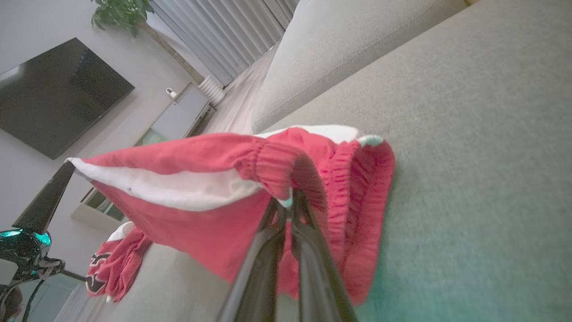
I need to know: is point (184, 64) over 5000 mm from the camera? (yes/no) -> no
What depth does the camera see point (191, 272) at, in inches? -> Relative to the camera, point (191, 272) sits at a depth of 10.6 in.
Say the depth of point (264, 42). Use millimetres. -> The estimated depth of point (264, 42) from the camera is 3421 mm.
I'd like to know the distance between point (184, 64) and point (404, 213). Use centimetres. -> Taking depth into account, point (184, 64) and point (404, 213) are 384.0 cm apart.
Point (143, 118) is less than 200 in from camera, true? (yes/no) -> yes
